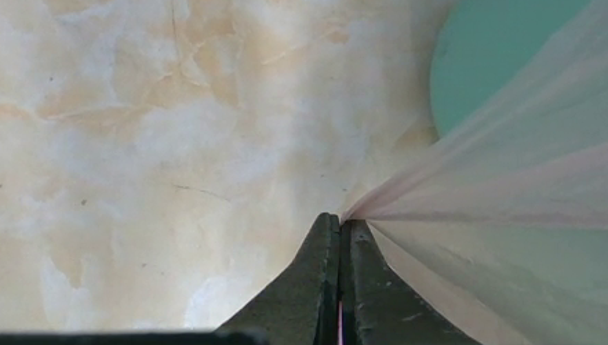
<question>How far is the point at [559, 105] from where the picture was taken?</question>
<answer>~21.6 centimeters</answer>
<question>Work out how far the point at [277, 55] is from the camera's viewpoint.</question>
<answer>~20.5 centimeters</answer>
<question>What distance separates the point at [213, 229] from the camera?</question>
<answer>~20.8 centimeters</answer>
<question>I want to know how far the point at [581, 215] is from the camera.</question>
<answer>~21.0 centimeters</answer>
<question>What's the z-distance of the point at [186, 89] from the camera?</question>
<answer>~20.0 centimeters</answer>
<question>How far off is the point at [133, 250] from whoever took this picture?</question>
<answer>~20.3 centimeters</answer>
<question>The point at [186, 89] to the point at [133, 250], how far?</question>
<answer>~5.7 centimeters</answer>
<question>Checking: how far is the point at [213, 229] from the point at [581, 215]?</question>
<answer>~13.2 centimeters</answer>
